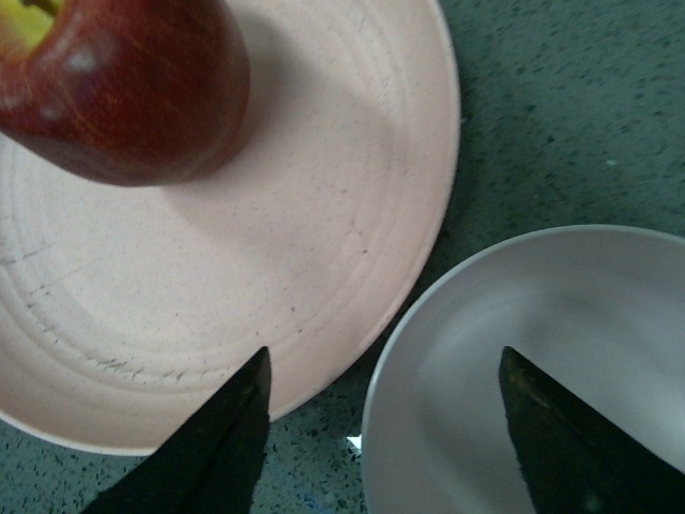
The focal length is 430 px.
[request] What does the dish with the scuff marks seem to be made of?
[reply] Probably plastic
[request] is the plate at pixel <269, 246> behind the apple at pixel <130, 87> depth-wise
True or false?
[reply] True.
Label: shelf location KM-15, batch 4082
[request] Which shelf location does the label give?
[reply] KM-15
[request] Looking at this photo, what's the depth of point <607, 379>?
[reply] 14.3 cm.
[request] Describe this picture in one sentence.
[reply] A red apple sits on a pale pink plate beside an empty light grey bowl on a speckled green surface, with two dark gripper fingers at the bottom.
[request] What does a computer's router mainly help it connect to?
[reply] A network or the internet
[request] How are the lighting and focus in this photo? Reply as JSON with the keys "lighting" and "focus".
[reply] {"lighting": "soft and a little dim", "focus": "slightly soft"}
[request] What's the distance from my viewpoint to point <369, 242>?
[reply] 15.8 cm.
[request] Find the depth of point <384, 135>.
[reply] 16.6 cm.
